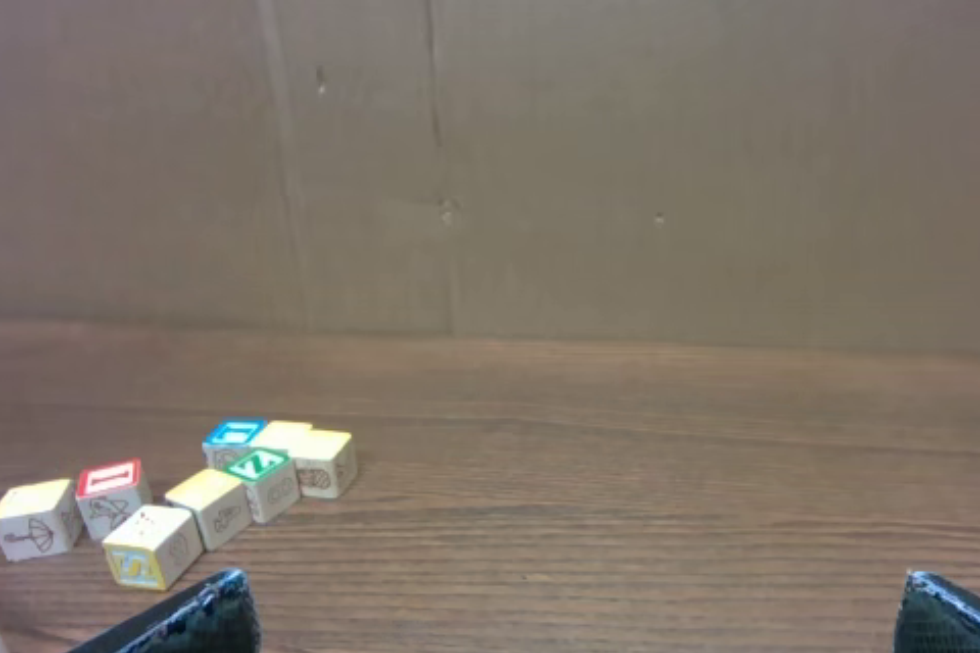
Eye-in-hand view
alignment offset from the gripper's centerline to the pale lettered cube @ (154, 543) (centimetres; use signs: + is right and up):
-21.3, -15.0
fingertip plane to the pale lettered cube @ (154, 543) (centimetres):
19.2
